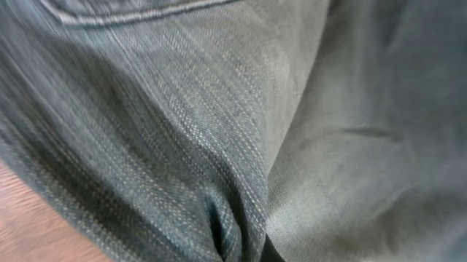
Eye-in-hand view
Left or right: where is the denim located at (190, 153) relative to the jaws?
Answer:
left
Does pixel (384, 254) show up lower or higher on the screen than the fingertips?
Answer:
lower
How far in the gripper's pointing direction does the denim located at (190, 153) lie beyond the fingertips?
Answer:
0.071 m
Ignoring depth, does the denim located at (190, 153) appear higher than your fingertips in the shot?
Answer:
yes
